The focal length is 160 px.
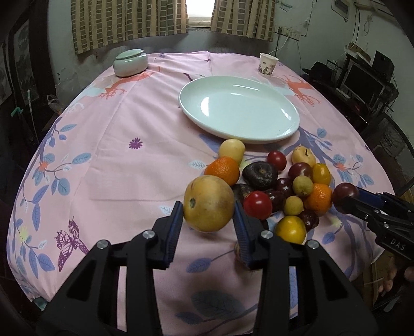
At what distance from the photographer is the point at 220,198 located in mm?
106

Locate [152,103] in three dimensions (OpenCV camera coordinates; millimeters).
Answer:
(-126, -138, 331)

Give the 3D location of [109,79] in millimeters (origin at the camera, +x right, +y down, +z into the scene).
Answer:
(-358, -312, 445)

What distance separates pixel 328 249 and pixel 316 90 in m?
0.605

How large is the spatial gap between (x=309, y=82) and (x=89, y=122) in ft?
5.036

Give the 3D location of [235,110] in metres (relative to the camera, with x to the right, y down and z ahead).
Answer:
(0.059, -0.113, 0.320)

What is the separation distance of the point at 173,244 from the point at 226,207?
0.043 m

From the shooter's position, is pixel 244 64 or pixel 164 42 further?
pixel 164 42

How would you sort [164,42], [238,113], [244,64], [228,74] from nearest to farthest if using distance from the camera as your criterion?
[238,113] → [228,74] → [244,64] → [164,42]

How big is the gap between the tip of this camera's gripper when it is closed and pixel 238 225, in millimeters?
42

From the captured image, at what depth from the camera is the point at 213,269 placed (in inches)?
5.40

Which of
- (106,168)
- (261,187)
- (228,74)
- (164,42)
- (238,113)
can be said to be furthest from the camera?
(164,42)

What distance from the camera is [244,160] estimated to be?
24.0 centimetres

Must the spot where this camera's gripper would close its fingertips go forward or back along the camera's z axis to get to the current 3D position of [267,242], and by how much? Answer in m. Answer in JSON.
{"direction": "back", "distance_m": 0.062}

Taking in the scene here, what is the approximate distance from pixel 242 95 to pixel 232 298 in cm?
40.1

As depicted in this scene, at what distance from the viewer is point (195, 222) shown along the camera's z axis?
10.6 centimetres

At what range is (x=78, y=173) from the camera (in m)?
0.201

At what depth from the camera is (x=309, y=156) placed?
22.4cm

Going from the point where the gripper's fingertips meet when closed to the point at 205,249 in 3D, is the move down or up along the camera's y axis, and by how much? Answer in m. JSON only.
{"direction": "down", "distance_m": 0.057}

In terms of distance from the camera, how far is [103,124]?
281 mm

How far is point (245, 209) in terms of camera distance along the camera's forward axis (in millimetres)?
152

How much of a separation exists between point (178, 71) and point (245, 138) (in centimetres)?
39.2

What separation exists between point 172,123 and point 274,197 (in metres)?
0.217

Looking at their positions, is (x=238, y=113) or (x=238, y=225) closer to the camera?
(x=238, y=225)

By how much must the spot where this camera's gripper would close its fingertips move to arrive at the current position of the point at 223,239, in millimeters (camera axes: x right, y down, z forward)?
(18, 49, 33)

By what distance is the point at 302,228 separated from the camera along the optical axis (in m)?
0.144
